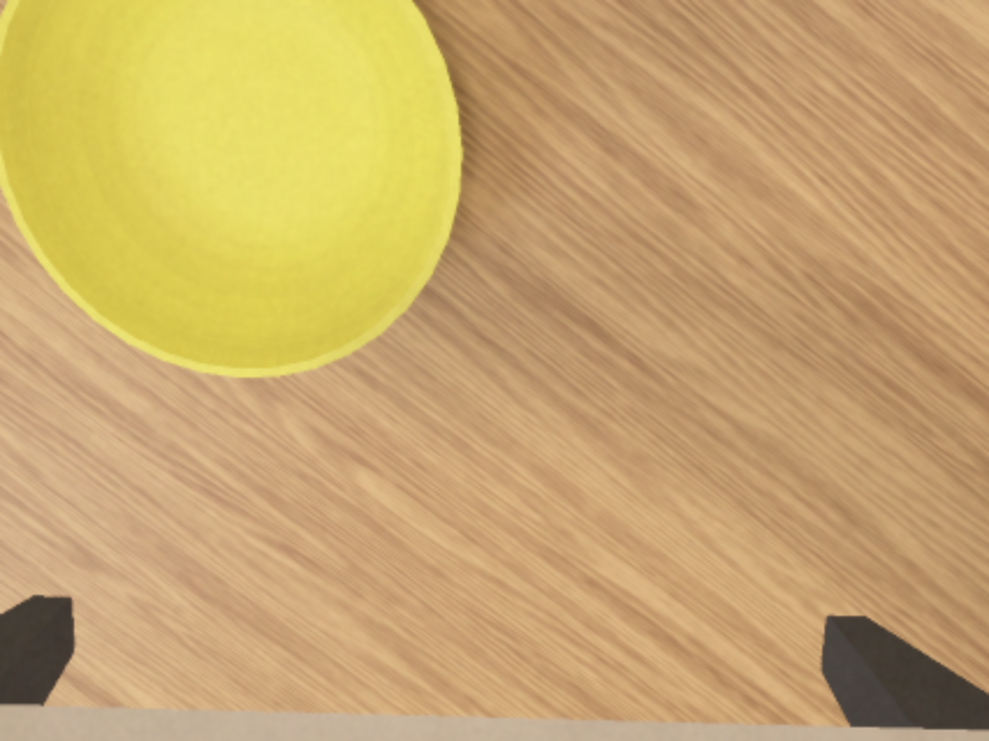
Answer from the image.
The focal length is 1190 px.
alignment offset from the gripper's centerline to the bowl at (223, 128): 7.3 cm left, then 5.8 cm up.
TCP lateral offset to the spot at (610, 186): 4.8 cm right.
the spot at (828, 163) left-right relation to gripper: Right.
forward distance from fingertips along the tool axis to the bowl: 22.8 cm.
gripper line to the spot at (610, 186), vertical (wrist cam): 4.2 cm up.
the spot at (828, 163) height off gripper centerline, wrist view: 5.0 cm up.
